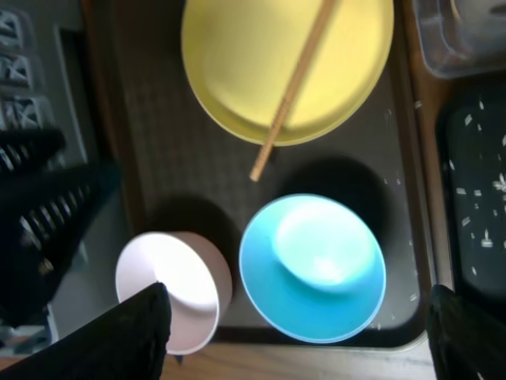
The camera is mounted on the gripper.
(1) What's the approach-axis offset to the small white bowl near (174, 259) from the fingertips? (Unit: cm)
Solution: Around 22 cm to go.
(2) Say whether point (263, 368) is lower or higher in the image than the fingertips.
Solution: Point (263, 368) is lower in the image.
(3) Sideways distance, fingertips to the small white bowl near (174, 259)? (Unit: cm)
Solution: Maybe 12 cm to the left.
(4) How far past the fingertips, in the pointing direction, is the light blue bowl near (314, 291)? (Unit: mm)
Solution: 176 mm.
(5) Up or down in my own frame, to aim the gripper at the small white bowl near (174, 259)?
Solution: Move the gripper down.
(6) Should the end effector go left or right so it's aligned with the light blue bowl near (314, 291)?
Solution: Should be right.
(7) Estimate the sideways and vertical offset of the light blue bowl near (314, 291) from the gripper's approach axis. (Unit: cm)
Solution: It's 2 cm to the right and 15 cm down.
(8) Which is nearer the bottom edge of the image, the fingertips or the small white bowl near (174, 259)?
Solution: The fingertips are nearer the bottom of the image than the small white bowl near (174, 259).
